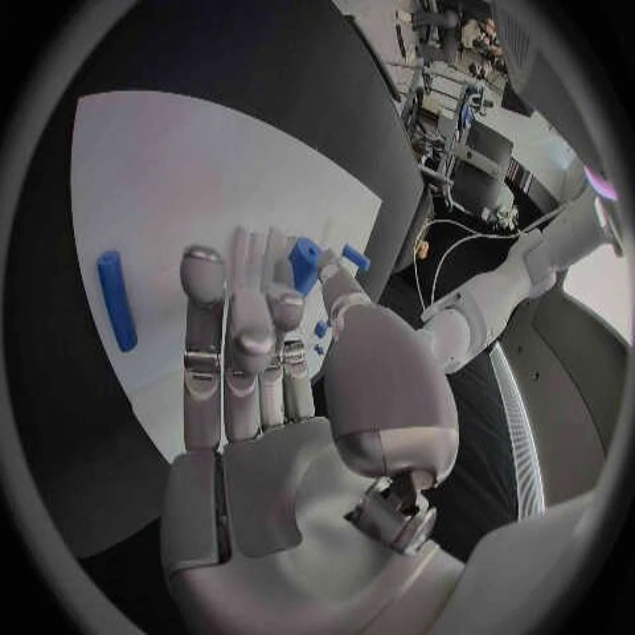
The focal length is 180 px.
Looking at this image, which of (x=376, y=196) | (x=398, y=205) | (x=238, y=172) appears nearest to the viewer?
(x=238, y=172)

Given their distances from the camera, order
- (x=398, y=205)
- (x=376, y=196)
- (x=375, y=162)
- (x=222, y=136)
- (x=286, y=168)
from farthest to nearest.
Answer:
(x=398, y=205) → (x=376, y=196) → (x=375, y=162) → (x=286, y=168) → (x=222, y=136)

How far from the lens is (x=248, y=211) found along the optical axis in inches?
4.70

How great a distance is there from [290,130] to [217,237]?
8.9 cm

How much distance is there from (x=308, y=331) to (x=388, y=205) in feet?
0.883

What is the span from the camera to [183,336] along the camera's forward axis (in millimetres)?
125

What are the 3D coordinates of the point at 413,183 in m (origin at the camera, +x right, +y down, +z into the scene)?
(0.277, -0.295, 0.391)

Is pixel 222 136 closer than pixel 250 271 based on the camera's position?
Yes

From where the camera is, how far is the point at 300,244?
14.9 centimetres

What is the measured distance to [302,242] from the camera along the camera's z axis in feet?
0.495

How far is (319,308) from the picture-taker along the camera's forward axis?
284mm

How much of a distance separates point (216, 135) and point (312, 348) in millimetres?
312

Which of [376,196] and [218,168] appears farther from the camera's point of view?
[376,196]

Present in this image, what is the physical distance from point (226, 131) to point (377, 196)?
0.269m

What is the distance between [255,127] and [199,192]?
5.2 cm

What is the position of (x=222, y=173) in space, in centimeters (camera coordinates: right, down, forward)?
(-5.8, -7.4, 9.2)

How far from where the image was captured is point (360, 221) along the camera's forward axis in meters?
0.256

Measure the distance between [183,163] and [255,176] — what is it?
0.052 metres

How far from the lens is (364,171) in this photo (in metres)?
0.210

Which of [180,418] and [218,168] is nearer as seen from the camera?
[218,168]

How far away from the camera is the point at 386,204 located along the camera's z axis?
320mm

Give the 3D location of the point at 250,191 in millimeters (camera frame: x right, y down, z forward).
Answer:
(-45, -74, 113)

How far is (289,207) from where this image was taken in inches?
5.73
